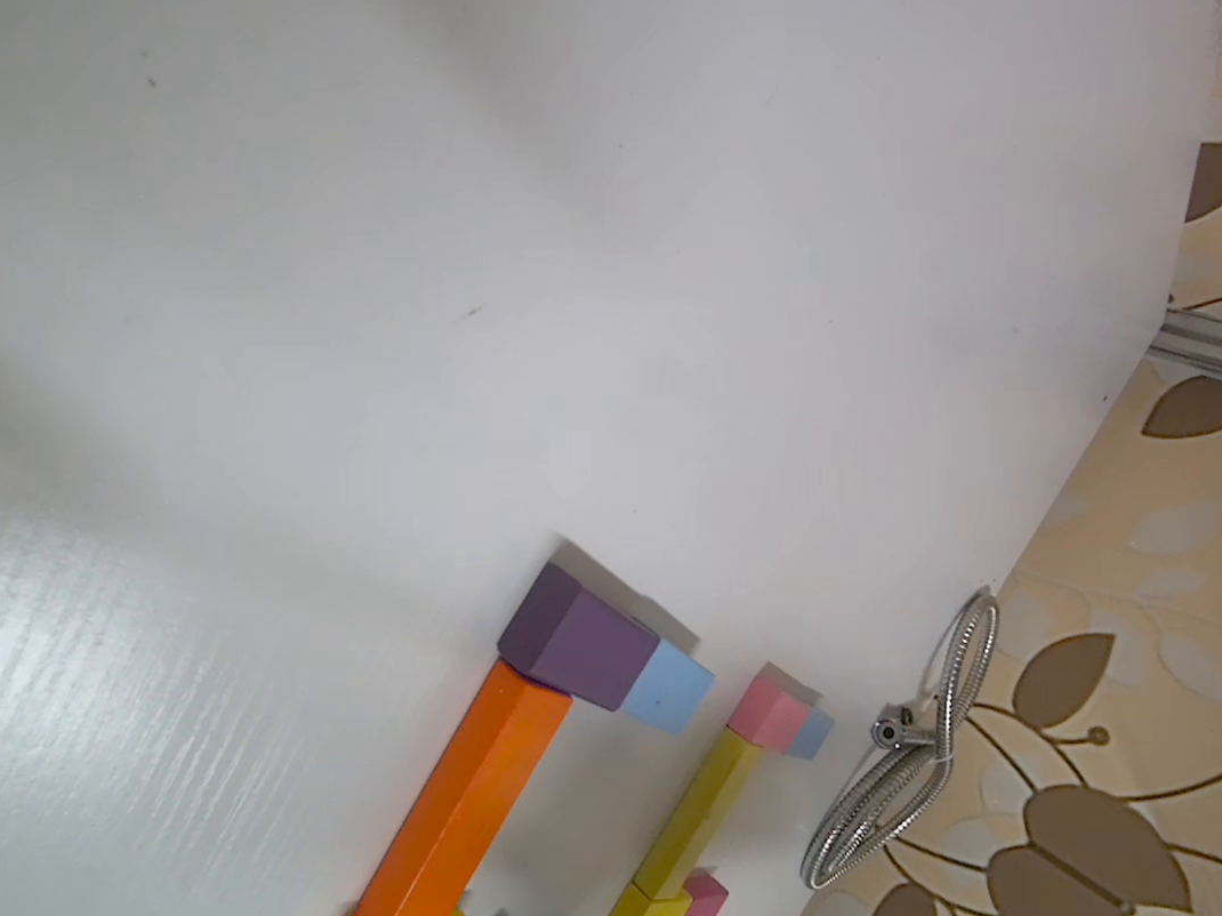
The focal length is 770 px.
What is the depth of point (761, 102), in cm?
20.1
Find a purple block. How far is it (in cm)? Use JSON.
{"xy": [570, 641], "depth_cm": 22.5}
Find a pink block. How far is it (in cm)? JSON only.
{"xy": [715, 893], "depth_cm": 45.6}
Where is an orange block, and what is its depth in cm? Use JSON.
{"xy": [517, 713], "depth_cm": 22.5}
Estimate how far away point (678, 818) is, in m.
0.384
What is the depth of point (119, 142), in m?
0.112
